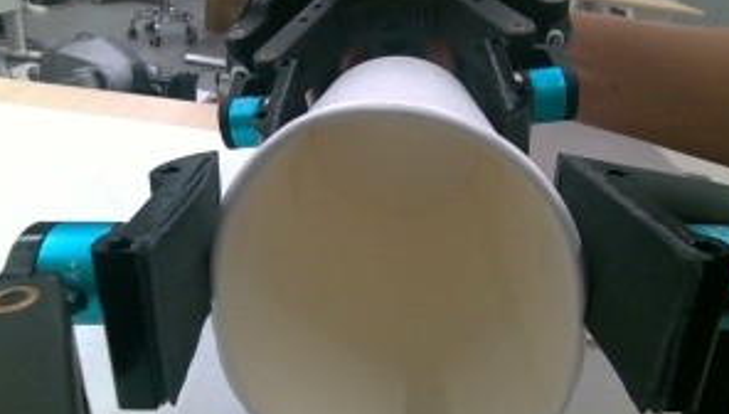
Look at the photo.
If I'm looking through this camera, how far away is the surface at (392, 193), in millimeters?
Looks like 148 millimeters.
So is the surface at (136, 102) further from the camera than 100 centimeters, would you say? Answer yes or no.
No.
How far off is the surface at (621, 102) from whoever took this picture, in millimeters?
About 299 millimeters.
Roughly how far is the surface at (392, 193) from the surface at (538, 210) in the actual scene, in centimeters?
About 6.0 centimeters.
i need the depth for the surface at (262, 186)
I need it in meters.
Around 0.093 meters.
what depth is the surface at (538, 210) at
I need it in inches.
Somewhere near 3.6 inches.
